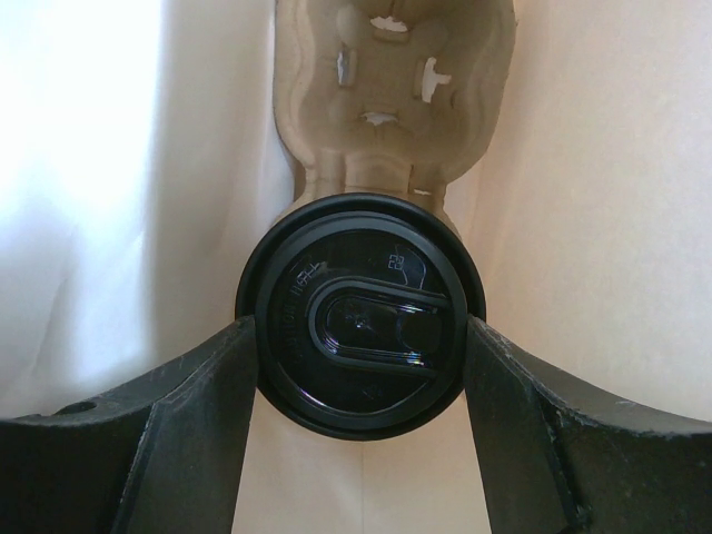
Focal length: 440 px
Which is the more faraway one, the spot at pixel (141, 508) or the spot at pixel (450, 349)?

the spot at pixel (450, 349)

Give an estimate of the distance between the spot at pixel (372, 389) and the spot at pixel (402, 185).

7.3 centimetres

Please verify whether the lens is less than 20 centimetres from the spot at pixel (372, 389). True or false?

true

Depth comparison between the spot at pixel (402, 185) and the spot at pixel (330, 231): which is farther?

the spot at pixel (402, 185)

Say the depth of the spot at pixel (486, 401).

11.3 centimetres

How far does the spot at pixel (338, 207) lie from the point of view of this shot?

13.6 centimetres

